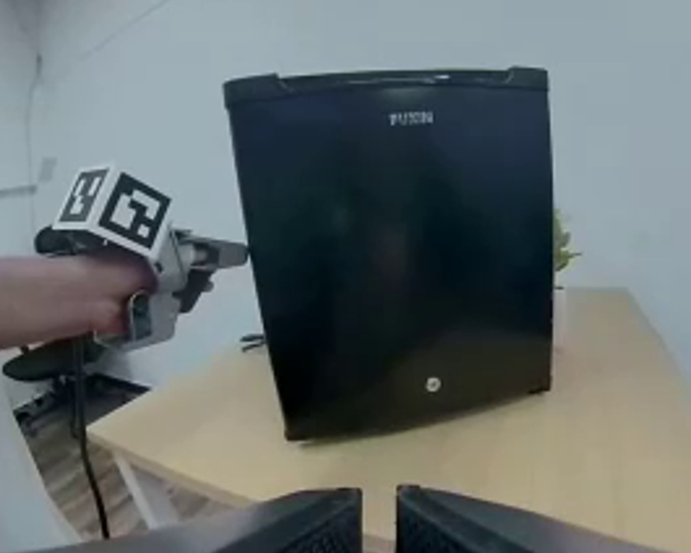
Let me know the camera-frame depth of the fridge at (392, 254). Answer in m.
0.488
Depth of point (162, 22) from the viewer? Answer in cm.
158.4
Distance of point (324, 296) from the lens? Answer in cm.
49.4
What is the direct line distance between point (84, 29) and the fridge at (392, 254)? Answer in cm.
243.2
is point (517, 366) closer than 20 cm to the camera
no
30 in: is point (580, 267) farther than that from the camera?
yes
